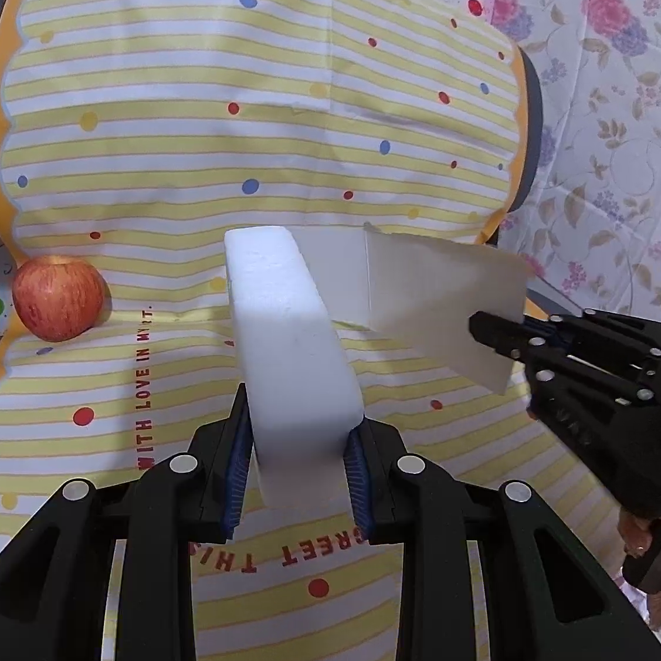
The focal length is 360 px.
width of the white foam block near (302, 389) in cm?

About 3.0 cm, judging by the image.

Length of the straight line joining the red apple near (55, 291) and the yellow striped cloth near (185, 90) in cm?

roughly 17.8 cm

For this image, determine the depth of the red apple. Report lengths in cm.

Looks like 22.9 cm.

